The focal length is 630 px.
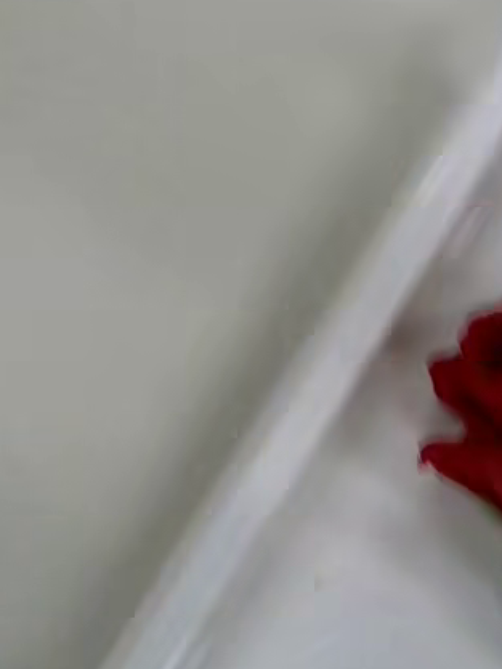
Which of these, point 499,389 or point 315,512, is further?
point 315,512

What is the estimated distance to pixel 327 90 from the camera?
0.705 ft

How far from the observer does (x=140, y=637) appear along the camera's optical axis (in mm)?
212

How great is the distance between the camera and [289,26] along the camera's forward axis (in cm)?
21.7

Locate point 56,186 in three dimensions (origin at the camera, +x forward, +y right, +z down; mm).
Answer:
(222, -69, -52)

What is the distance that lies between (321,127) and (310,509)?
0.13m

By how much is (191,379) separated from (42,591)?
88mm

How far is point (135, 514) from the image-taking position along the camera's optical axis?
215 mm

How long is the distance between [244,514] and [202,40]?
16.4 cm

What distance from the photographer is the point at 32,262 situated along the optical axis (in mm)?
221

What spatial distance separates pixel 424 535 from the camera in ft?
0.67

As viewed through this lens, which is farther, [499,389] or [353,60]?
[353,60]

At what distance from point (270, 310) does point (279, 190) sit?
0.04 meters

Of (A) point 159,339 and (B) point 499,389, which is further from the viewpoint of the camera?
(A) point 159,339

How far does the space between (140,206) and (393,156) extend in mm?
89

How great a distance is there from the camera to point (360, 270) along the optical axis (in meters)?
0.21

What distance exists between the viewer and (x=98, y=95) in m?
0.22

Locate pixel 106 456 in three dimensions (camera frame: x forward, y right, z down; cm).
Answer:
(21.6, -4.9, 4.1)

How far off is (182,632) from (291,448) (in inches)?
2.78

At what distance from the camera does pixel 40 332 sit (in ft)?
0.72

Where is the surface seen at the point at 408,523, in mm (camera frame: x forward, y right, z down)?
(205, 51, 61)
